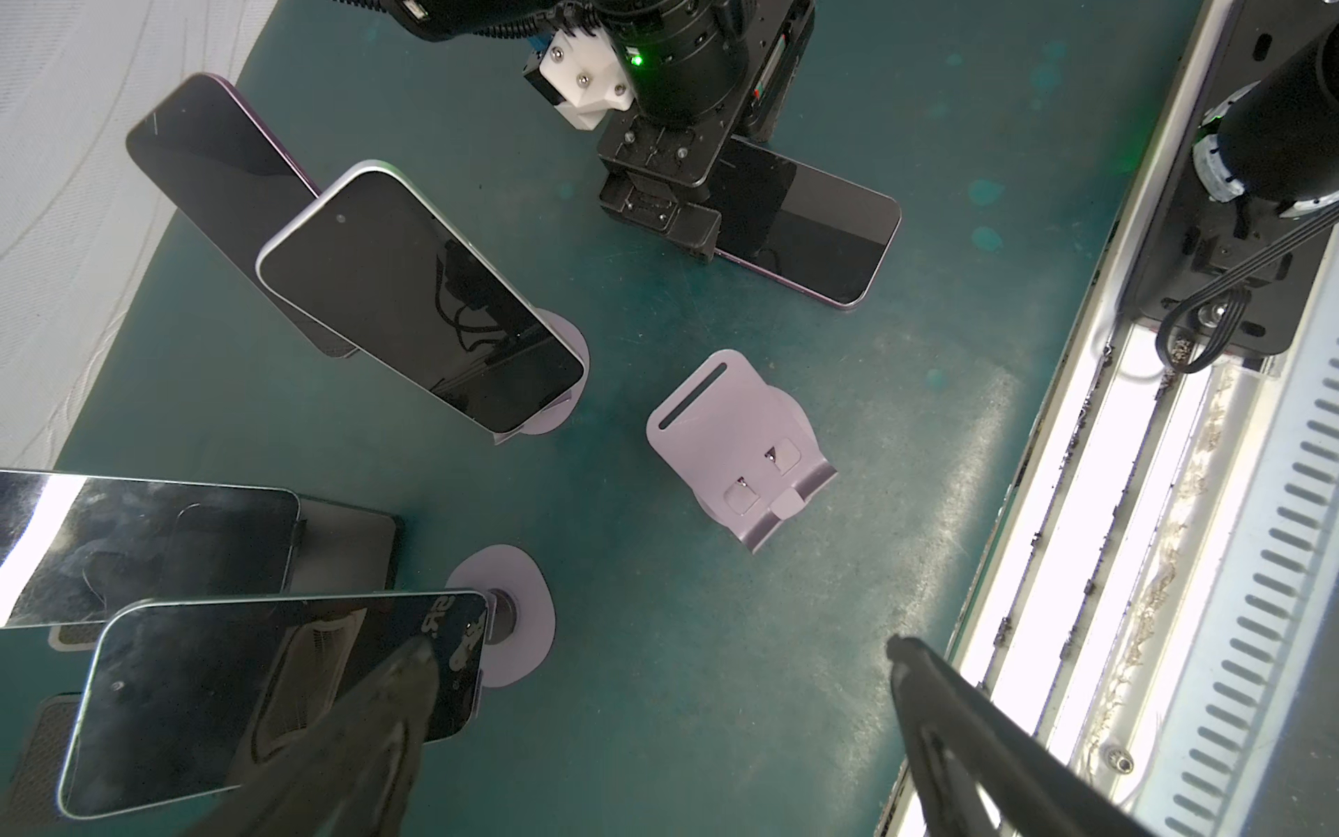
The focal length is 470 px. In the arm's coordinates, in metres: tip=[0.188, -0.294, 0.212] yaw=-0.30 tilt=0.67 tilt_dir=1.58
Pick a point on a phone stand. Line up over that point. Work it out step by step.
Phone stand: at (732, 431)
Where the gripper would land: (733, 547)
Gap right in the picture: about 0.007 m
Gap up in the picture: about 0.058 m
Picture right, in the arm's axes = (cos(yaw), sin(yaw)) = (cos(-0.30), sin(-0.30)) = (0.955, -0.296)
Picture up, in the arm's axes = (-sin(yaw), cos(yaw)) = (0.296, 0.955)
Move = gap right * picture right + gap up * picture up = 0.007 * (0.955, -0.296) + 0.058 * (0.296, 0.955) = (0.024, 0.053) m
Target = tip + move = (0.188, -0.294) + (0.024, 0.053) = (0.212, -0.241) m
Length of the move = sqrt(0.024^2 + 0.053^2) = 0.058 m
Lined up before the move (within 0.02 m)? 0.058 >= 0.02, so no
